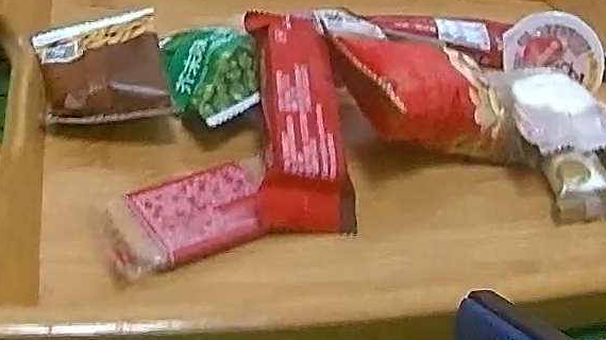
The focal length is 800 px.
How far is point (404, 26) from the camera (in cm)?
37.0
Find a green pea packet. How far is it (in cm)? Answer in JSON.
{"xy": [211, 64], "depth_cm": 31.2}
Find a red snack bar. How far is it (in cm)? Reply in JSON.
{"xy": [305, 188], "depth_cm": 27.1}
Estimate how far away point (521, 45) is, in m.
0.344
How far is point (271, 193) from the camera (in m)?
0.269
